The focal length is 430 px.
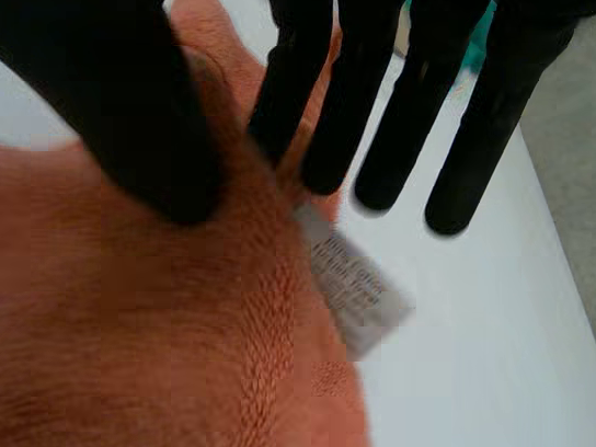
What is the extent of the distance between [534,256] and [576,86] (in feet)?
1.229

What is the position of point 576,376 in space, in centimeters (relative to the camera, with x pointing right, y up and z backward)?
(28.5, -15.6, -42.8)

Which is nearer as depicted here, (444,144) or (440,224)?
(440,224)

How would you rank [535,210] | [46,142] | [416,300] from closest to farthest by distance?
[46,142] < [416,300] < [535,210]

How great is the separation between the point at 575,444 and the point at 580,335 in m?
0.171

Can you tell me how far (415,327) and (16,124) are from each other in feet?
0.753

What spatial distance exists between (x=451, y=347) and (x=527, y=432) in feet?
0.325

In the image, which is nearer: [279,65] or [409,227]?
[279,65]

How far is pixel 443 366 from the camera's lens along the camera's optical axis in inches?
10.53

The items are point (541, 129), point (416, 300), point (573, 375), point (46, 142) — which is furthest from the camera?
point (541, 129)

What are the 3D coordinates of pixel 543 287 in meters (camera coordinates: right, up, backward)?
(0.274, -0.071, -0.470)

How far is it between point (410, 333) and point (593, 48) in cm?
69.6

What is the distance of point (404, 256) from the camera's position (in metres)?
0.294

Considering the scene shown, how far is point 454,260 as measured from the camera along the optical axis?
34.3 centimetres

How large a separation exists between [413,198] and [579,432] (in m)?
0.263

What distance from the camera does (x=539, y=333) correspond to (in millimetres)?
405

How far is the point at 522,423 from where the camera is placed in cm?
30.6

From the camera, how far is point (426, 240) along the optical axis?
0.325 m

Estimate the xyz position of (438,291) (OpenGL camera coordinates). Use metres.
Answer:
(0.100, -0.049, -0.303)

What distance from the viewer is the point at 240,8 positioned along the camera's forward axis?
28.9 centimetres

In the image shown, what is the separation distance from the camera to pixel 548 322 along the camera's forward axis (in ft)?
1.429

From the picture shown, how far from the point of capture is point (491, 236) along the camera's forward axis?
423 mm

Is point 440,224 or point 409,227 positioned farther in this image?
point 409,227
